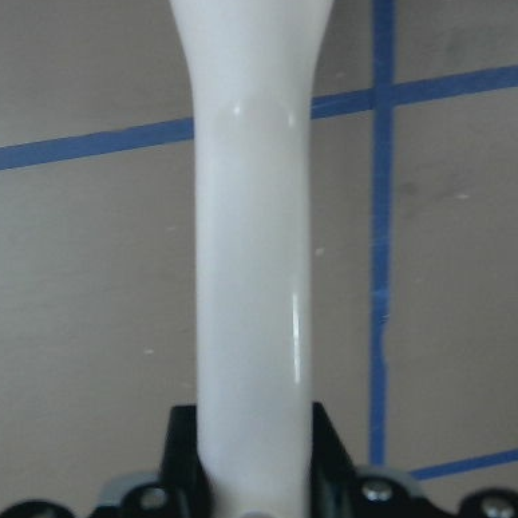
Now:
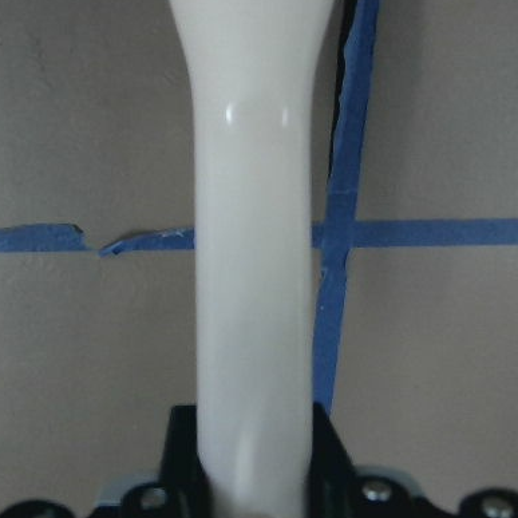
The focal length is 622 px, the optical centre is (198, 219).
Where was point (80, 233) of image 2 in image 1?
out of view
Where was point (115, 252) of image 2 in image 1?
out of view
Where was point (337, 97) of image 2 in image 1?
out of view
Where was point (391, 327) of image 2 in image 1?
out of view
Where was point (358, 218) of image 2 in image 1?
out of view
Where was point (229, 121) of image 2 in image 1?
moved
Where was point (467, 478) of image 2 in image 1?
out of view
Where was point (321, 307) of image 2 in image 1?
out of view
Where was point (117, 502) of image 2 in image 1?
on the gripper
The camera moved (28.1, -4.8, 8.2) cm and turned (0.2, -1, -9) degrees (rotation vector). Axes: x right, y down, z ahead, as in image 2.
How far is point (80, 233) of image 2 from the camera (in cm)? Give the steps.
Same point in image 1: out of view, so can't triangulate
Depth ≈ 19.9 cm
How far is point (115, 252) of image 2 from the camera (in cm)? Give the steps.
Same point in image 1: out of view, so can't triangulate
Depth ≈ 20.0 cm
